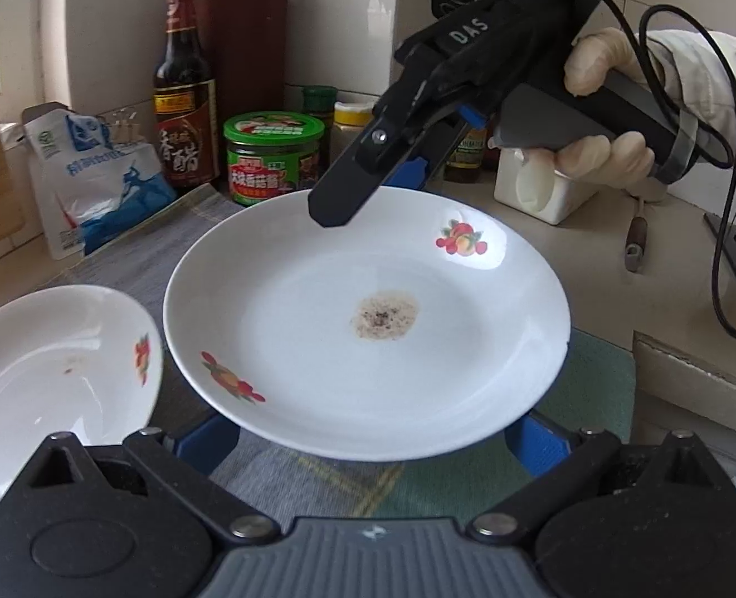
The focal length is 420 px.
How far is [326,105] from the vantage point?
16.41 inches

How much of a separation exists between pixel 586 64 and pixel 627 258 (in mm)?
264

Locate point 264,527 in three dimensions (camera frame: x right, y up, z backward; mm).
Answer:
(-18, -38, -61)

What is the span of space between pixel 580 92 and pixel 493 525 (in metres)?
0.185

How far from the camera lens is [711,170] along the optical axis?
1.805 ft

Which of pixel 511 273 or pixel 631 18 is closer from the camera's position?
pixel 511 273

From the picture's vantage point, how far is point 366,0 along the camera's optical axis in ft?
1.192

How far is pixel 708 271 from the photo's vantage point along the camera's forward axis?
1.248ft

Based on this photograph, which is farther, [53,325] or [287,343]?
[53,325]

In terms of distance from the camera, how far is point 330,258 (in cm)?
21.9

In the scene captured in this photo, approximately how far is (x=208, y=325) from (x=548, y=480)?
0.454 feet

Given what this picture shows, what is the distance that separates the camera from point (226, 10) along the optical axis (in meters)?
0.344

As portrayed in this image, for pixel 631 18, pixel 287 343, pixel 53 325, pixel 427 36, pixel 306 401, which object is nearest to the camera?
pixel 427 36

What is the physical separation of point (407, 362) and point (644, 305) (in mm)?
269

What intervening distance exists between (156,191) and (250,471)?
0.954 ft

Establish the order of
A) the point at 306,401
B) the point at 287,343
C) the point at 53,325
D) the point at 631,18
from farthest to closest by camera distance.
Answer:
the point at 631,18 → the point at 53,325 → the point at 287,343 → the point at 306,401

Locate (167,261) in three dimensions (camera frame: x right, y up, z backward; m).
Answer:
(-0.161, 0.030, -0.307)

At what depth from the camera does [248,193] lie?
15.09 inches

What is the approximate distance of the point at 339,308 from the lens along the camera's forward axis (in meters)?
0.193

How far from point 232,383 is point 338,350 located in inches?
1.94

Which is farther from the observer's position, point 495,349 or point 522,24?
point 495,349

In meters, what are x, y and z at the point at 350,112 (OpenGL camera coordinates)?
(-0.018, 0.186, -0.386)

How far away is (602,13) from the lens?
526mm
